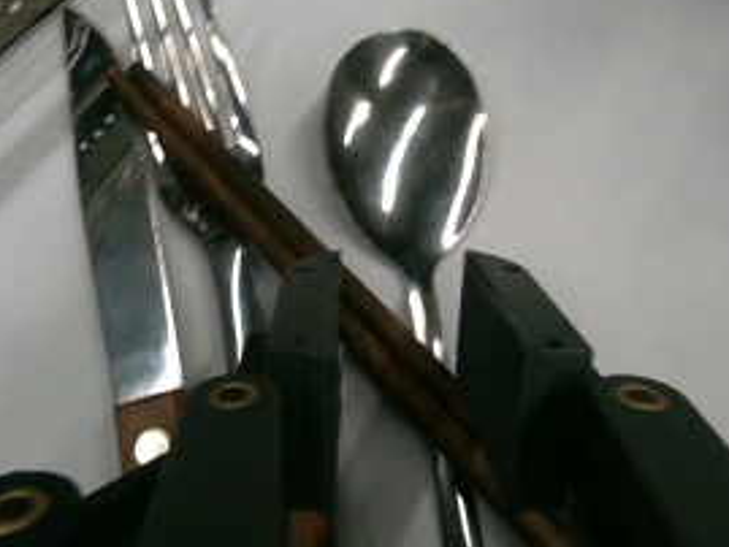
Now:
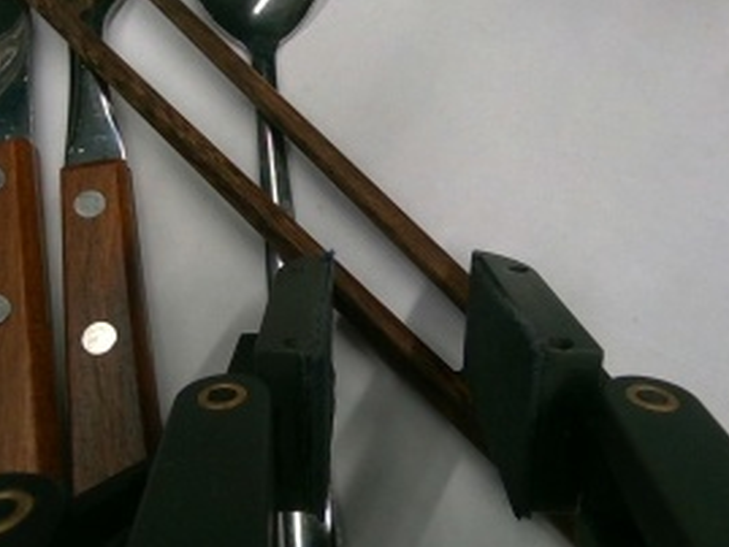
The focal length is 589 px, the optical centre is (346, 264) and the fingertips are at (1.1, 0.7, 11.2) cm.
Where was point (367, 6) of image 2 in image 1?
[524, 220]
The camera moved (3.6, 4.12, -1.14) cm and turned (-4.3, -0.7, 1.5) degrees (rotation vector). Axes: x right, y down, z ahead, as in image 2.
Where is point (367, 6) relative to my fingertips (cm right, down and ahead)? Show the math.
Match in image 1: (524, 220)
Lens distortion: small
Without the rotation = (524, 220) rotated by (4.3, 0.7, -1.5) degrees = (532, 170)
Disparity in x = 532 − 367 = 165 px
Pixels from centre = 532 − 346 = 186 px
Depth = (focal length × move right − pixels from centre × move ahead) ÷ disparity = (589 × 3.6 − 186 × (-1.14)) ÷ 165 = (2120.4 − (-212.04)) ÷ 165 = 2332.44 ÷ 165 = 14.1 cm
Right of the camera = (x − centre x) × depth ÷ focal length = (367 − 346) × 14.1 ÷ 589 = 0.5 cm
Down from the camera = (y − centre y) × depth ÷ focal length = (6 − 264) × 14.1 ÷ 589 = -6.2 cm
From the fingertips = (right, down, depth) − fingertips = (0.5, -6.2, 14.1) − (1.1, 0.7, 11.2) = (-0.6, -6.9, 2.9) cm
If I closed now, would that point be between the fingertips? no
